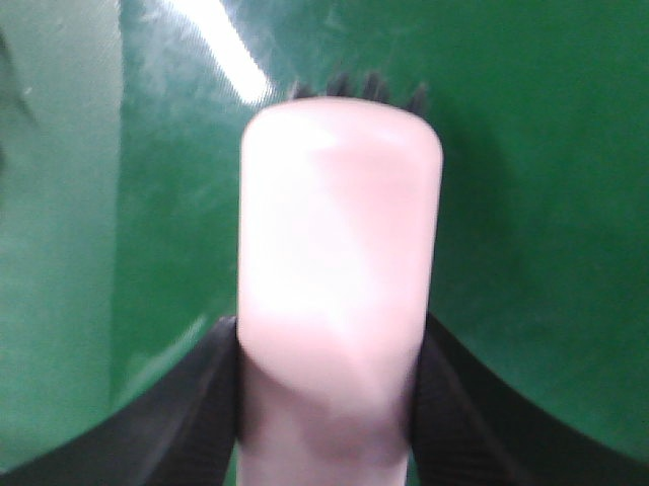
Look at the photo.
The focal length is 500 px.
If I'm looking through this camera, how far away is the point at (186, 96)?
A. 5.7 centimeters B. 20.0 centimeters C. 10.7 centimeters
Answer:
B
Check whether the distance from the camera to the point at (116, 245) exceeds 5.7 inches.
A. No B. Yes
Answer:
B
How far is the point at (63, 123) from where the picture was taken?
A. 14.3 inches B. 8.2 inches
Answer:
B
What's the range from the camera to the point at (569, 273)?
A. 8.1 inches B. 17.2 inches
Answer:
A
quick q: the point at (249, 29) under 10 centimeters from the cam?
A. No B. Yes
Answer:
A
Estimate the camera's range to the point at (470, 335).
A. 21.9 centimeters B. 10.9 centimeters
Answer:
A
